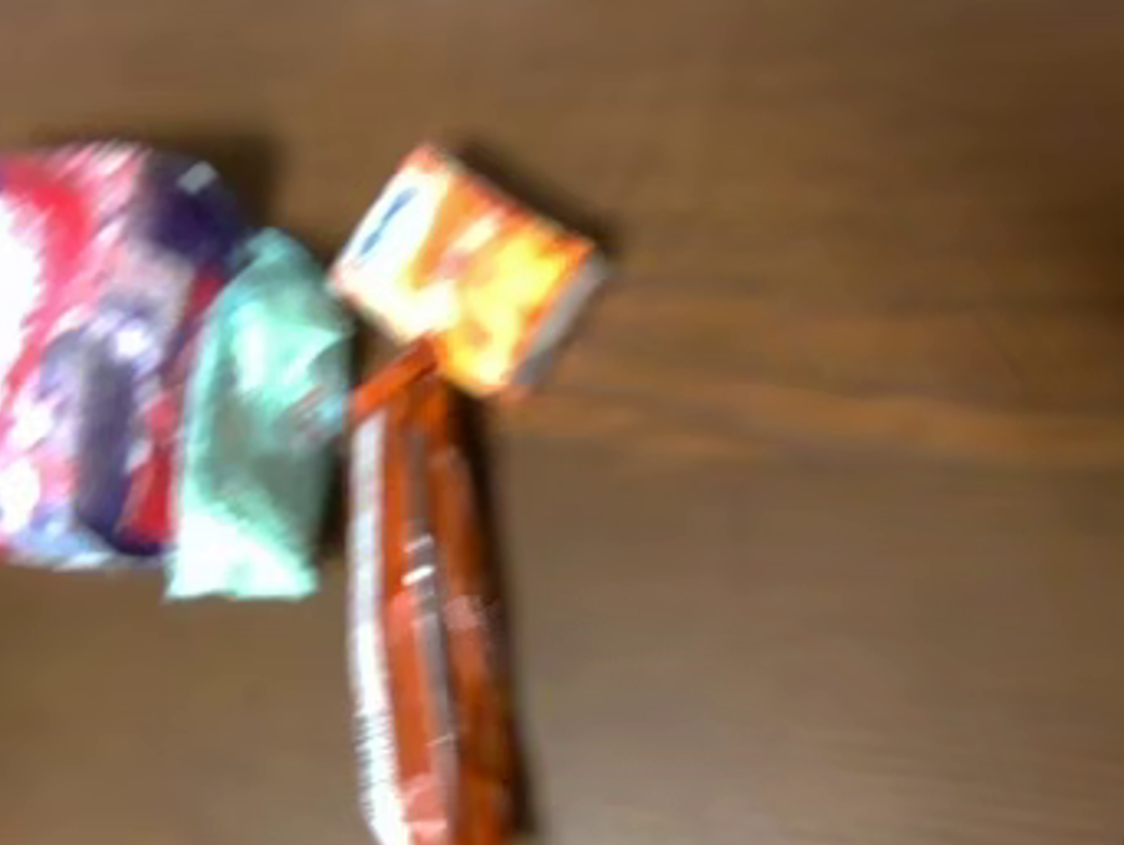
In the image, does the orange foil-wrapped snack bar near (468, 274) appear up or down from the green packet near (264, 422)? Up.
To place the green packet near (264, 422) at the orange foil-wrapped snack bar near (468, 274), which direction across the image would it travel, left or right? Right.
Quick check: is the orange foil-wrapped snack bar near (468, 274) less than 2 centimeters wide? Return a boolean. False
